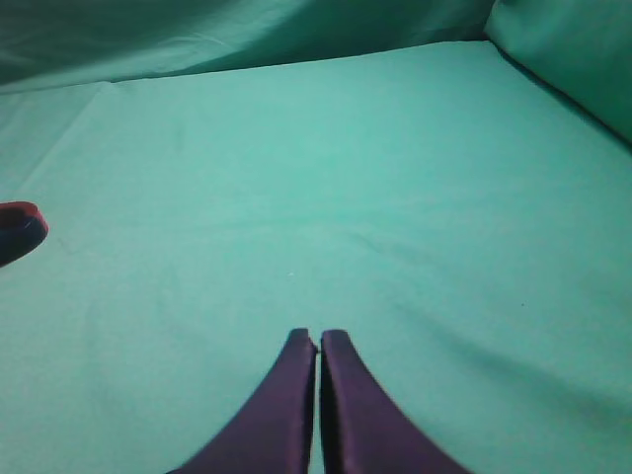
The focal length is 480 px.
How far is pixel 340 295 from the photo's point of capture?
12.27 inches

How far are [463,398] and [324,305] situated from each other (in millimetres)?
98

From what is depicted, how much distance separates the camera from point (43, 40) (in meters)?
0.663

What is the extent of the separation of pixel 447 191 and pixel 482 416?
0.637ft

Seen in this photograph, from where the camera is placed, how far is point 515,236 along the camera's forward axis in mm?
341

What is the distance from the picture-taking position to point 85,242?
38.3 cm

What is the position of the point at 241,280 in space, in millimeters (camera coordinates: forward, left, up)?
(331, 53, -42)

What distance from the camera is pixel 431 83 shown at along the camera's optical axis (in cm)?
55.8

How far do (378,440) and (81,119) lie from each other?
0.602 metres

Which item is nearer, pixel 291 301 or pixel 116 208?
pixel 291 301

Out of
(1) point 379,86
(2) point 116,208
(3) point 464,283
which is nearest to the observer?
(3) point 464,283

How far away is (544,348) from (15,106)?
669mm

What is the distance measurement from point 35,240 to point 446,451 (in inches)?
13.04

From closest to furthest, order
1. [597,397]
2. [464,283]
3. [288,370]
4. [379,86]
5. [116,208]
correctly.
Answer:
[288,370] → [597,397] → [464,283] → [116,208] → [379,86]

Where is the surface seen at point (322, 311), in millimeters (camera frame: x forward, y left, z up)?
(303, -3, -58)

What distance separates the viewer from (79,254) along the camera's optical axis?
371 millimetres

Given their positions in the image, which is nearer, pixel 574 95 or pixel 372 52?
pixel 574 95

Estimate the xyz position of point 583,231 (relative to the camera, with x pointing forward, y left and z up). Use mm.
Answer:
(339, -184, -9)

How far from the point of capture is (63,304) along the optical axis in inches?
12.93

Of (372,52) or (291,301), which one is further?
(372,52)

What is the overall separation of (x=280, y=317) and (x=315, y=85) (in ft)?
1.196

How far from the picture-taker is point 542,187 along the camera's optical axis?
38.3 centimetres

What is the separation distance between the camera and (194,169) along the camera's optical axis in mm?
461
